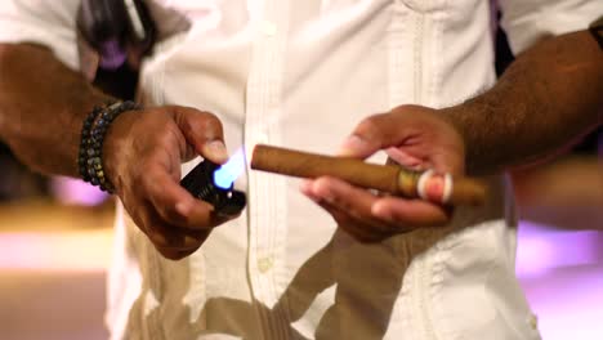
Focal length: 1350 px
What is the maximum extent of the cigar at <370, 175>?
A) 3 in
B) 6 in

B

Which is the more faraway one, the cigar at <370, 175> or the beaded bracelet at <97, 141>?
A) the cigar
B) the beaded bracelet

B

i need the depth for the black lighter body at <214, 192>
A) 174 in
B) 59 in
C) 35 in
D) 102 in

C

